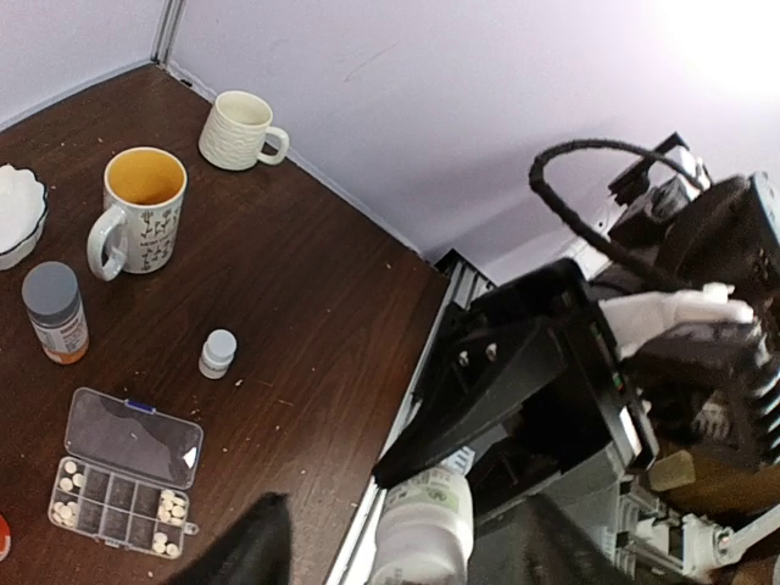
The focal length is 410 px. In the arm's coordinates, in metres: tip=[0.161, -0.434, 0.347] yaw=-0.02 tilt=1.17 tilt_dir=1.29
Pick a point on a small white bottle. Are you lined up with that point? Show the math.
Small white bottle: at (221, 346)
Going straight down, the gripper lands at: (381, 522)
Error right in the image ≈ -0.044 m
Error up in the image ≈ 0.178 m
Image right, in the arm's axes = (cos(yaw), sin(yaw)) = (cos(-0.02), sin(-0.02)) = (1.000, -0.020)
Image up, in the arm's axes = (-sin(yaw), cos(yaw)) = (0.020, 1.000)
Move = error right × image right + error up × image up = -0.044 × (1.000, -0.020) + 0.178 × (0.020, 1.000) = (-0.040, 0.179) m
Goal = tip + move = (0.161, -0.434) + (-0.040, 0.179) = (0.121, -0.255) m
Length of the move = √((-0.040)² + 0.179²) = 0.183 m
Lined up (within 0.02 m)? 0.183 ≥ 0.02, so no
